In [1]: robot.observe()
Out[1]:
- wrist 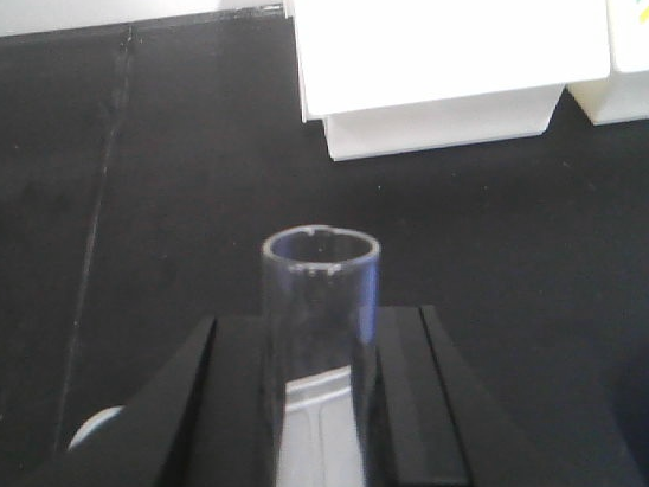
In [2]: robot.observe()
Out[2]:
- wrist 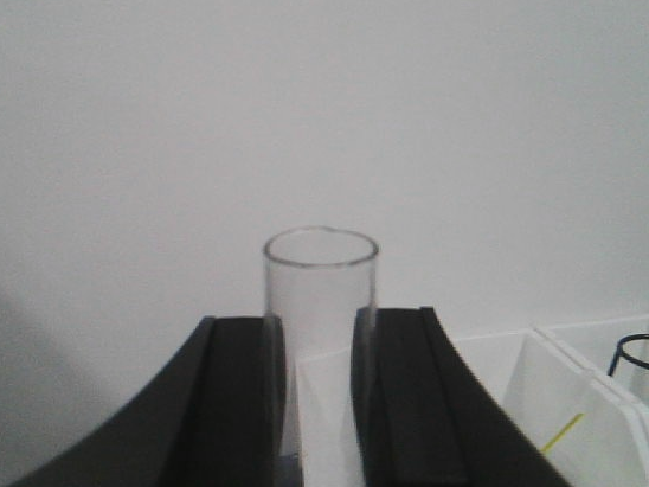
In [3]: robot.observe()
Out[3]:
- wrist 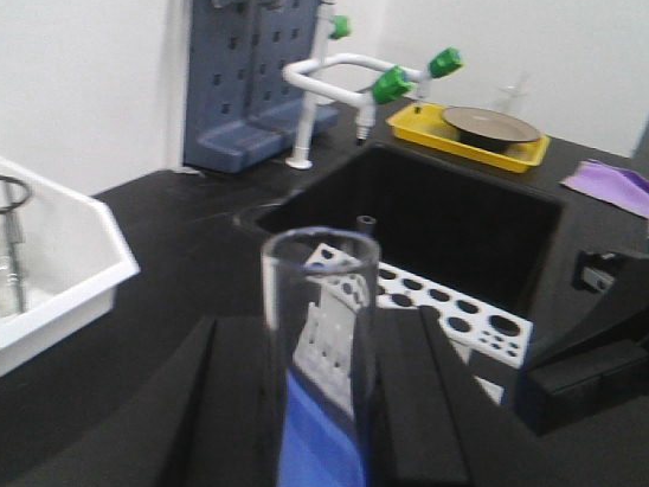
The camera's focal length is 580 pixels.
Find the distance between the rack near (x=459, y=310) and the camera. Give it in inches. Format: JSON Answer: {"answer_in": 22.1}
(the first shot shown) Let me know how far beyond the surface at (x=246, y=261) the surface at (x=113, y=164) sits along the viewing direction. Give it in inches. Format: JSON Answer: {"answer_in": 2.3}
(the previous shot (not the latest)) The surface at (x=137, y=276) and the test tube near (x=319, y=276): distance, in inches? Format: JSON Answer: {"answer_in": 21.3}
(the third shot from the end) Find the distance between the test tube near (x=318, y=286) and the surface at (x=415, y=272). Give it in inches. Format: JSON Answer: {"answer_in": 8.2}
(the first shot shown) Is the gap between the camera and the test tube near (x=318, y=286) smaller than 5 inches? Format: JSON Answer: {"answer": true}
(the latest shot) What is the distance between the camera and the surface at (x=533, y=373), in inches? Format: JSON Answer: {"answer_in": 8.0}
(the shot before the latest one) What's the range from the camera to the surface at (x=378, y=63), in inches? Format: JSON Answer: {"answer_in": 23.7}
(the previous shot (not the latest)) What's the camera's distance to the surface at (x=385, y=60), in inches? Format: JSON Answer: {"answer_in": 23.7}
